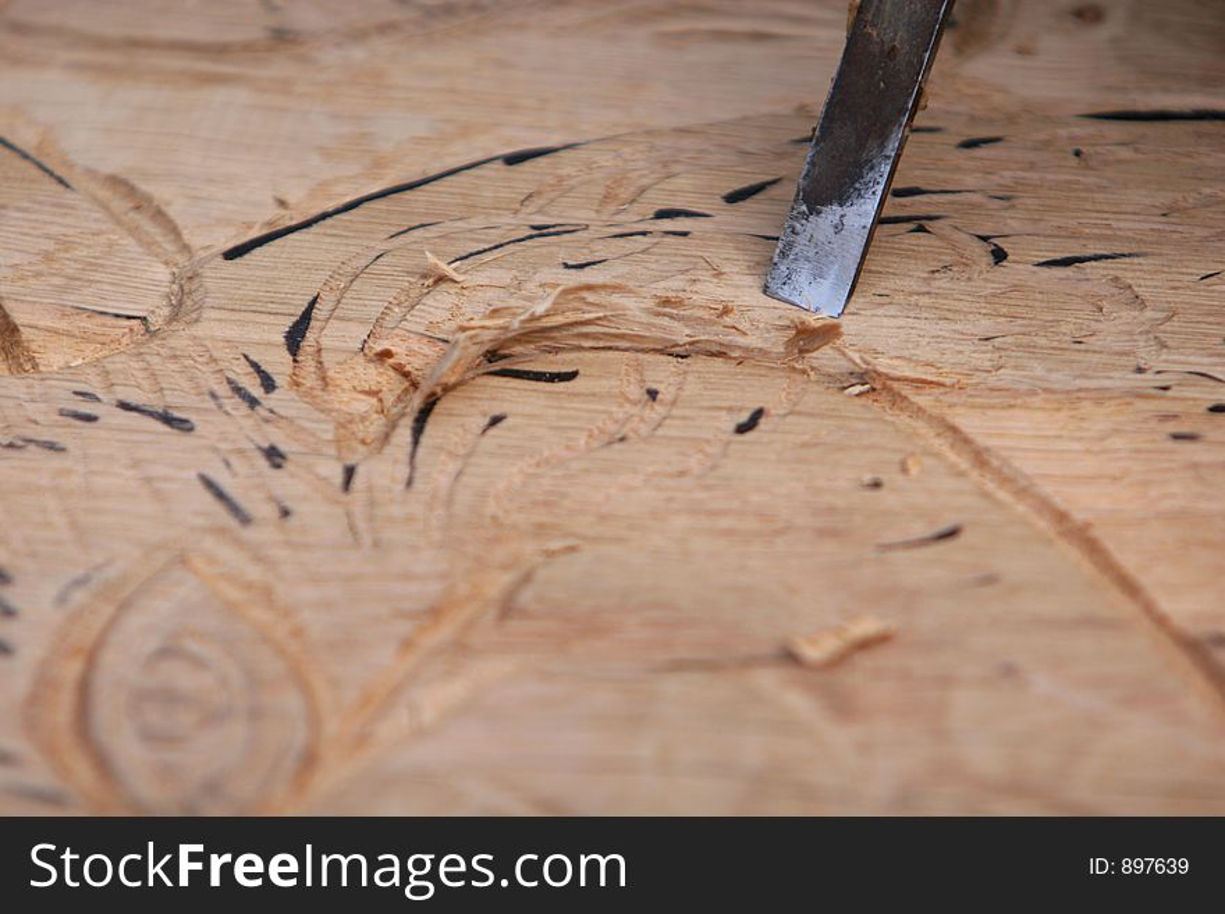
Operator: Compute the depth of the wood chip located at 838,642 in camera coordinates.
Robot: 30.9cm.
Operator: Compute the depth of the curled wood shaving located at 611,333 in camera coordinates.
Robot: 37.1cm.
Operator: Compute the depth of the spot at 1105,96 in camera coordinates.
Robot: 44.6cm.
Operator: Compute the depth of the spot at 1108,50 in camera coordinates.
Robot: 46.3cm.
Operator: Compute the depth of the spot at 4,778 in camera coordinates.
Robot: 29.2cm.
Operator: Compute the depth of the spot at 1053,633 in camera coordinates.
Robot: 31.2cm.
